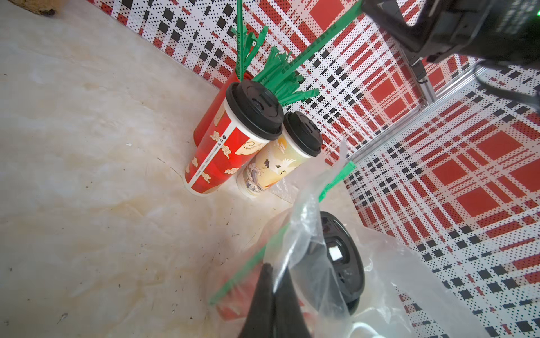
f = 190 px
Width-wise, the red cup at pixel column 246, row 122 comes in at 3 in.
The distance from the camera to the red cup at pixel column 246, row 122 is 9 in.
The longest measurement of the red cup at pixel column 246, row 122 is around 7 in.
